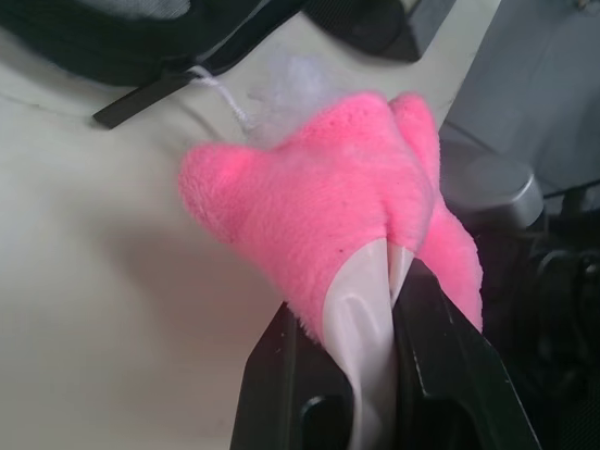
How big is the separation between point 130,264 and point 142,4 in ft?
0.227

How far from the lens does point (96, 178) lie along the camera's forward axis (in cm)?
12.2

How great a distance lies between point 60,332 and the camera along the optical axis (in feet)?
0.359

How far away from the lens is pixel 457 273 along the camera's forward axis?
99 millimetres

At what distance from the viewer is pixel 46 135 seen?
0.386 ft

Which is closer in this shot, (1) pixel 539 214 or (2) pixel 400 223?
(2) pixel 400 223

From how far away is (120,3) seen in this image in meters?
0.110

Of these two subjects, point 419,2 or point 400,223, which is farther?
point 419,2

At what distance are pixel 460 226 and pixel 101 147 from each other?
10.2 centimetres

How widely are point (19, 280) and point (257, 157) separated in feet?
0.240

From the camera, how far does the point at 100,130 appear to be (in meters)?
0.125

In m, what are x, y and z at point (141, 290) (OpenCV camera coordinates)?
(-0.044, 0.018, 0.121)

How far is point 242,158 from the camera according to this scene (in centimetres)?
7.8

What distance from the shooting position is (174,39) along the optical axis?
0.117 m

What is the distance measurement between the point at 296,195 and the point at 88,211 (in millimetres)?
76

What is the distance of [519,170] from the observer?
0.387m

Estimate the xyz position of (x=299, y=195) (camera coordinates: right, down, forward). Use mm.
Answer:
(0, -5, 68)

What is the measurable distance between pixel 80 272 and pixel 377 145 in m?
0.086

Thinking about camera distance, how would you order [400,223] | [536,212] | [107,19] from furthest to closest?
[536,212] → [107,19] → [400,223]

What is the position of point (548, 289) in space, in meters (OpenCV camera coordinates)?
(0.152, 0.039, 0.253)

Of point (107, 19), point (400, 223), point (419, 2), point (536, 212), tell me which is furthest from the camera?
point (536, 212)

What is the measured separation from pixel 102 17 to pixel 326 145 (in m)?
0.076

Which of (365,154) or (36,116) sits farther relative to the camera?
(36,116)
